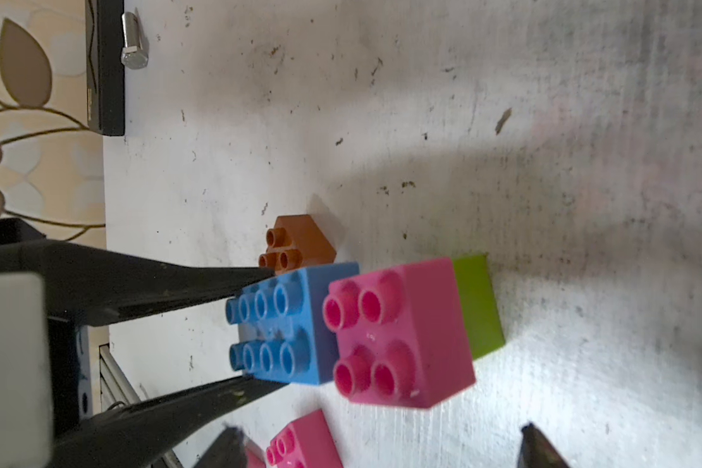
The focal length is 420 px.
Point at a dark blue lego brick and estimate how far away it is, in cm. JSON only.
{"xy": [284, 348], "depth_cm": 14.7}
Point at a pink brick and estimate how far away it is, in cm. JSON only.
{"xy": [393, 314], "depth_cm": 10.7}
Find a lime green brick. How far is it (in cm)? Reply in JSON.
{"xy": [482, 322], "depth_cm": 14.1}
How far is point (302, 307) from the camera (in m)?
0.14
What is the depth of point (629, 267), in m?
0.12
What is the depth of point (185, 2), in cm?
33.2
